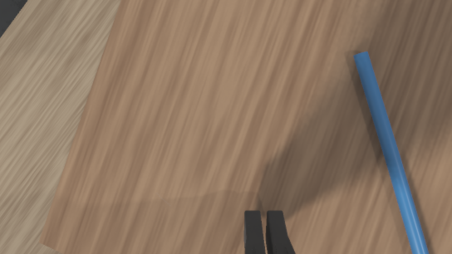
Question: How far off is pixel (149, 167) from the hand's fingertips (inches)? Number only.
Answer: 2.1

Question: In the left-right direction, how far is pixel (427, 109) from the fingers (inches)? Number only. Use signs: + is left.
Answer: -2.5

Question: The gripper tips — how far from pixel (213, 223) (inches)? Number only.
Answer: 0.9

